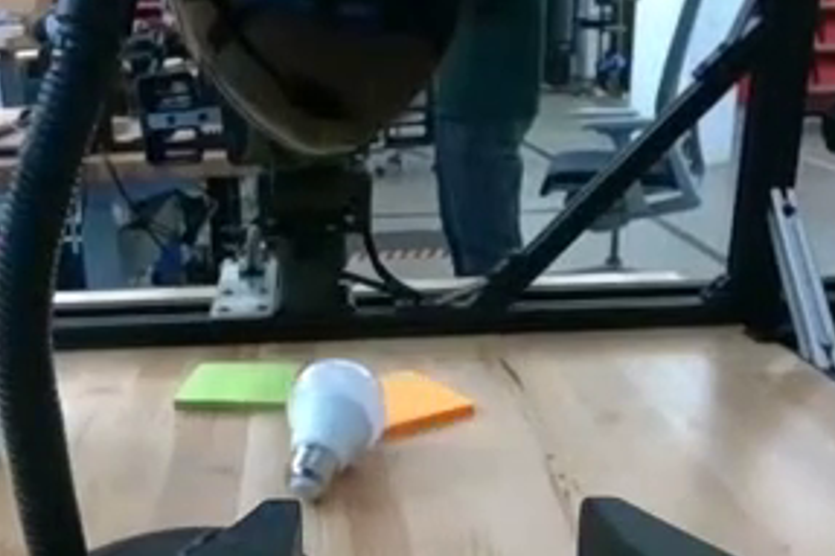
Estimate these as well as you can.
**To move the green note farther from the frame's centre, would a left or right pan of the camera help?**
right

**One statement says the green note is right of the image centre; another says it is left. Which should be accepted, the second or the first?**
the second

